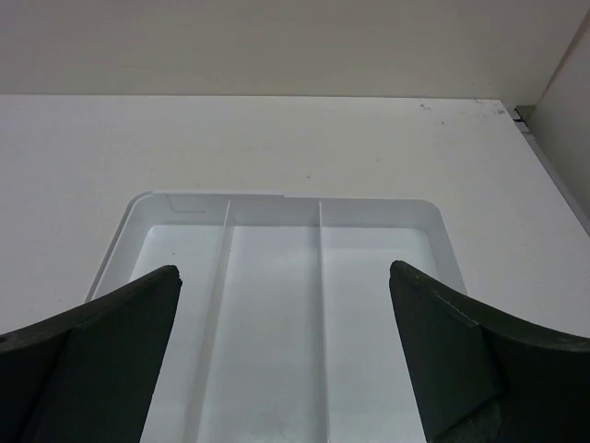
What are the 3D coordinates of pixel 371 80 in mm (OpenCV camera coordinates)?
(98, -186, 473)

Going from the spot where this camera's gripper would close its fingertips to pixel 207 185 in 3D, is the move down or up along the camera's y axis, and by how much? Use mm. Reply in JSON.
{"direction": "up", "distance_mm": 61}

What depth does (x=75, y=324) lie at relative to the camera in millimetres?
86

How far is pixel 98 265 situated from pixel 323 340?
8.16 inches

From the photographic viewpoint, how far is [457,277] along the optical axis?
0.905 feet

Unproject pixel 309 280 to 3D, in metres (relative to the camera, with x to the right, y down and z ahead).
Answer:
(0.010, 0.046, 0.303)

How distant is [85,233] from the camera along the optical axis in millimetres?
343

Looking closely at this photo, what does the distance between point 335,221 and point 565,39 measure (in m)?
0.36

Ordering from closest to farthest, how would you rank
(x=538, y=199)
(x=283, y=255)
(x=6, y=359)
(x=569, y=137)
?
(x=6, y=359)
(x=283, y=255)
(x=538, y=199)
(x=569, y=137)

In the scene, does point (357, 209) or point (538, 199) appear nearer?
point (357, 209)

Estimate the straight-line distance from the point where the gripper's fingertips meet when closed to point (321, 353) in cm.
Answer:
13.5

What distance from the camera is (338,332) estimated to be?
0.883ft

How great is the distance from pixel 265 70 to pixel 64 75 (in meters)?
0.27

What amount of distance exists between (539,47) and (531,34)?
22 millimetres

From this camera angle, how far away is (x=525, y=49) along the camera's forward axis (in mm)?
435

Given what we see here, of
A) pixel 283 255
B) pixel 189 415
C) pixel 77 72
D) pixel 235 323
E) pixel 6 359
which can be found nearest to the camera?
pixel 6 359

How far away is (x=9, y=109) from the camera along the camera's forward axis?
0.49 m

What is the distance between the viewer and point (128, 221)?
0.30 meters

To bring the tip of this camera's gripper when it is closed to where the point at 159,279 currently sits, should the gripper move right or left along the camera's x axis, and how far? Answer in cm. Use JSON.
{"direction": "left", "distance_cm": 4.4}

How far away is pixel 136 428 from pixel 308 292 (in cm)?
19.4

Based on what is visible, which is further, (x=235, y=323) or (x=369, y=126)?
(x=369, y=126)

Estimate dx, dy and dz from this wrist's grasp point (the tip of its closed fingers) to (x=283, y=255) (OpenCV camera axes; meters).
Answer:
(-0.006, 0.008, 0.172)

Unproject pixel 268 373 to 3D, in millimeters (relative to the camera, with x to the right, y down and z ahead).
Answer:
(-19, 103, 251)

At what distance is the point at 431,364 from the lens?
104mm

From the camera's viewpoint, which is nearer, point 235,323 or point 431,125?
point 235,323

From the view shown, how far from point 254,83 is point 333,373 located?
37.8 cm

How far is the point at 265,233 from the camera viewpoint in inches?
13.27
